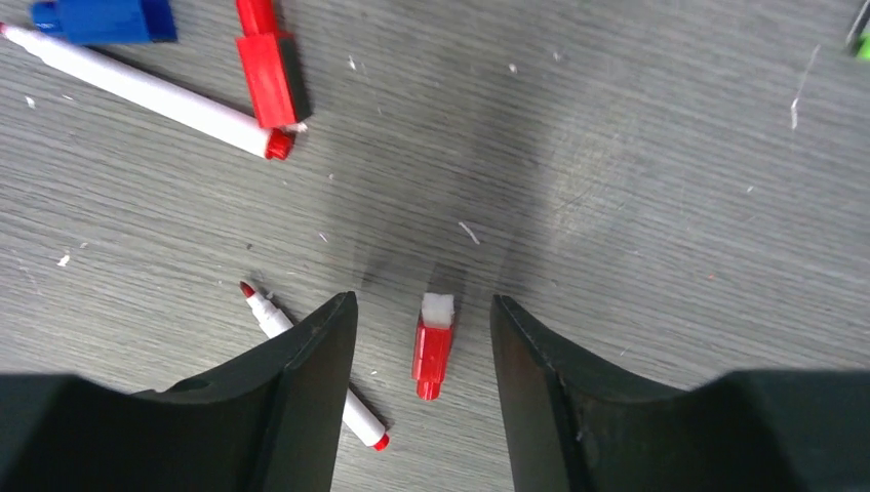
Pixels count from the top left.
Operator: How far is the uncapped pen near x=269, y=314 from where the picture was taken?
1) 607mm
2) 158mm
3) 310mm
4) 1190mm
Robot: 2) 158mm
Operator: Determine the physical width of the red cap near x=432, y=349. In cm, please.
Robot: 1.3cm
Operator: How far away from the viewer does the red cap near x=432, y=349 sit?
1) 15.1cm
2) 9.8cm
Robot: 1) 15.1cm
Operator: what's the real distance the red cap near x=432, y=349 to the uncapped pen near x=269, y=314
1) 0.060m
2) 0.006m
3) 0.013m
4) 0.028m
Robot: 1) 0.060m
